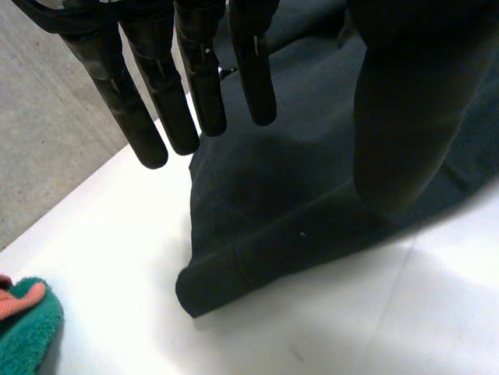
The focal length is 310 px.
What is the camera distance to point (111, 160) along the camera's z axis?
53.7cm

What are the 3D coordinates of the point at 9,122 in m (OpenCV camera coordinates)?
(-0.366, -0.103, 0.461)

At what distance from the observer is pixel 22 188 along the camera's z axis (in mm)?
477

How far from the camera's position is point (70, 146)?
518mm

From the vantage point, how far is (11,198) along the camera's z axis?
469mm

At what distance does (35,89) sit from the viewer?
48.0 cm

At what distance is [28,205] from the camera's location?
19.04 inches

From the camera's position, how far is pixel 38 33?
478mm

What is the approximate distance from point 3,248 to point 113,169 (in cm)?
20.3

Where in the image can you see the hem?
(226, 270)

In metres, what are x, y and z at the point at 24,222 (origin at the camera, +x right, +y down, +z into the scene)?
(-0.358, 0.051, 0.481)

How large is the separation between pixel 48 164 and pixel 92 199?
15.0 centimetres

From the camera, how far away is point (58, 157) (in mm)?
507

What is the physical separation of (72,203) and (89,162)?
10.6 cm

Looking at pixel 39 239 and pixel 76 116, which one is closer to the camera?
pixel 39 239

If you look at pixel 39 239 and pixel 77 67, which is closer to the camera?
pixel 39 239

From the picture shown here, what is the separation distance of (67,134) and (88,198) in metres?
0.151
